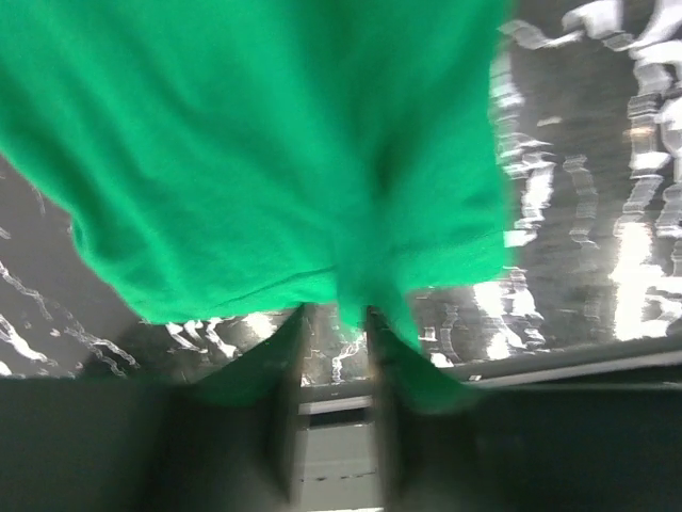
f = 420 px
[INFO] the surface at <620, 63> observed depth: 5.3 in
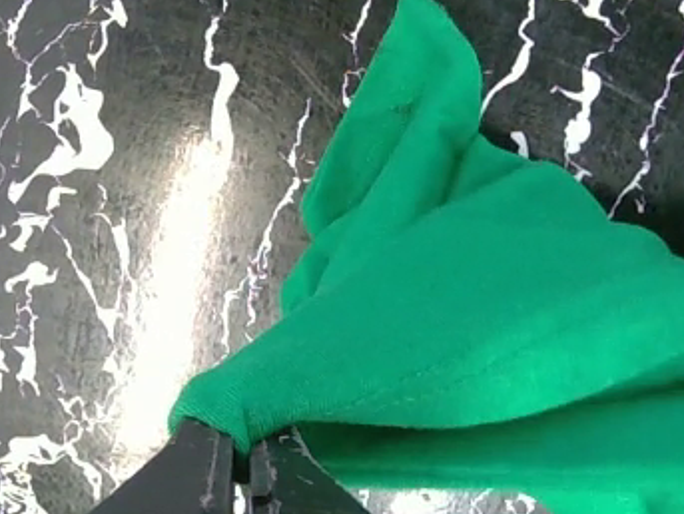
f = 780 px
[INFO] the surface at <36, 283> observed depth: 12.1 in
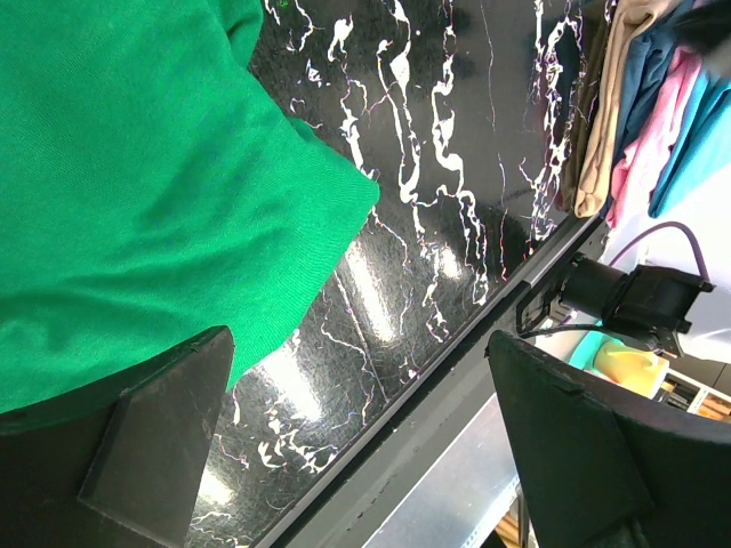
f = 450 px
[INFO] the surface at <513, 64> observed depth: 12.9 in
